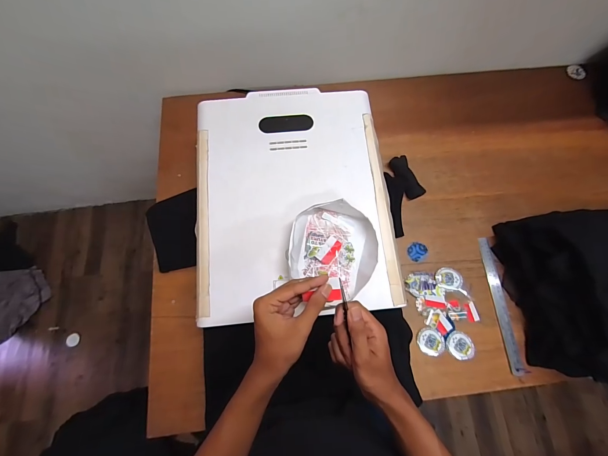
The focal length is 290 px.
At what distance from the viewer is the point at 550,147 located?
876 mm

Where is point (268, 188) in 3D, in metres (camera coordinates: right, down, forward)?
(-0.078, -0.086, 0.634)

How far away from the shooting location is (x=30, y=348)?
1.41 meters

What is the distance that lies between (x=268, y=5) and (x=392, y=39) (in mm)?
463

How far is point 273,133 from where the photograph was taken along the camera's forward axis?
0.66 m

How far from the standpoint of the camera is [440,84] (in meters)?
0.95

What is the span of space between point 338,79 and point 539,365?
1087mm

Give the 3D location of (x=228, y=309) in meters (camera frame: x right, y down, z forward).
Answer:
(-0.143, 0.153, 0.550)

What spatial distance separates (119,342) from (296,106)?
145.0 cm

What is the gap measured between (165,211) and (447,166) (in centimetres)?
79.3

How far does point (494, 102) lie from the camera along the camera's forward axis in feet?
3.04

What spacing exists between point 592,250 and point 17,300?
2.21 metres

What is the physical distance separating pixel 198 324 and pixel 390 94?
2.830 feet

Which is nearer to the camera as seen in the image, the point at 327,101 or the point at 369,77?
the point at 327,101

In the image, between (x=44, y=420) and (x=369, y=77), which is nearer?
(x=369, y=77)

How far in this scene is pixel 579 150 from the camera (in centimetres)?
86.3

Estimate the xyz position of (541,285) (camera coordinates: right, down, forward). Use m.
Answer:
(0.526, 0.128, 0.647)

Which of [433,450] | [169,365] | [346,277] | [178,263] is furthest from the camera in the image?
[178,263]

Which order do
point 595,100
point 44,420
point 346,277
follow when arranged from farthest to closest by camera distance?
1. point 44,420
2. point 595,100
3. point 346,277

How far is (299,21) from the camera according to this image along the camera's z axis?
1.06 metres

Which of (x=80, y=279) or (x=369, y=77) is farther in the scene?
(x=80, y=279)

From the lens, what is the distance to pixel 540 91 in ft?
3.06

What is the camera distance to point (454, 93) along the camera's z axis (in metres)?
0.94
